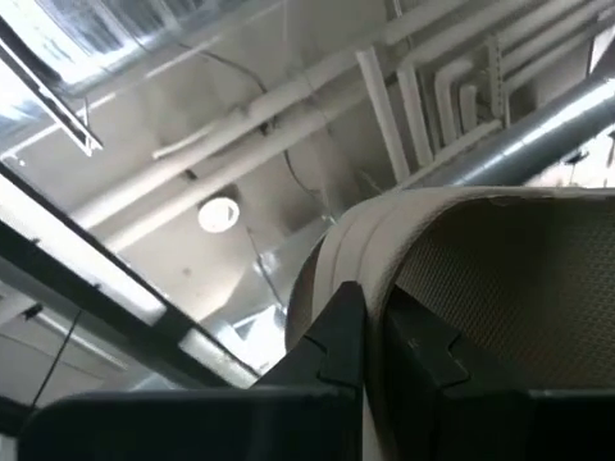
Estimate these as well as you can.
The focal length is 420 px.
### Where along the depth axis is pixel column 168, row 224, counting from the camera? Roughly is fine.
About 199 centimeters.

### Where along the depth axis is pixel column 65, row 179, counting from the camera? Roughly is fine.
About 163 centimeters.

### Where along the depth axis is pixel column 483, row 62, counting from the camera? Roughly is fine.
About 201 centimeters.

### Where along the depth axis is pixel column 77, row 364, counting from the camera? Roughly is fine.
About 237 centimeters.

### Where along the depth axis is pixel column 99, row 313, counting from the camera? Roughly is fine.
About 112 centimeters.

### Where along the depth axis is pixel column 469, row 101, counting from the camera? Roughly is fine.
About 210 centimeters.

